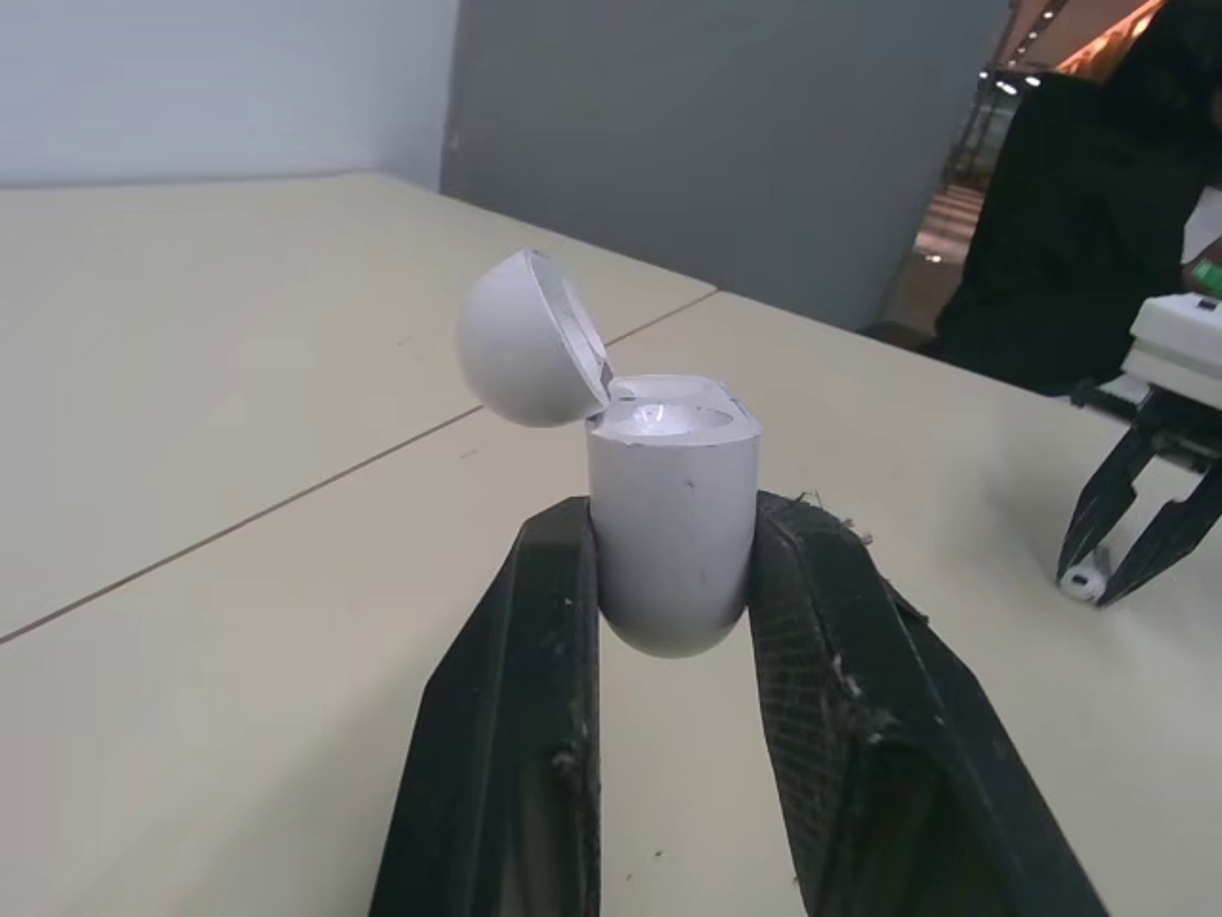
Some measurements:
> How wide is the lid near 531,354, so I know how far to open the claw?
1.7 centimeters
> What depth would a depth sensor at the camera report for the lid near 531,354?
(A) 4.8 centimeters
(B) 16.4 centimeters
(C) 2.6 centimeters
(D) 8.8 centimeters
(D)
